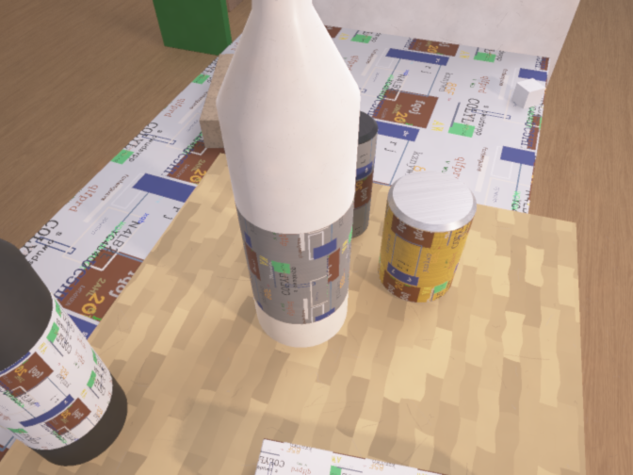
is the can at (424, 235) more distant from the lens than the cube at (527, 93)
True or false?
False
How far away from the viewer does the spot at (262, 86) sit (centimeters)?
25.5 centimeters
depth from camera for the spot at (348, 128)
Measure in centimeters.
28.1 centimeters
How far does the camera sit from the spot at (280, 312) (centimeters)?
39.8 centimeters
Does the spot at (288, 454) lie farther from the camera than the spot at (19, 267)? True or false?
True
What's the straight distance from the cube at (527, 93) over to the can at (424, 235) (centimeters)?
39.1 centimeters
Find the depth of the spot at (318, 450). Measure in centimeters.
34.2 centimeters
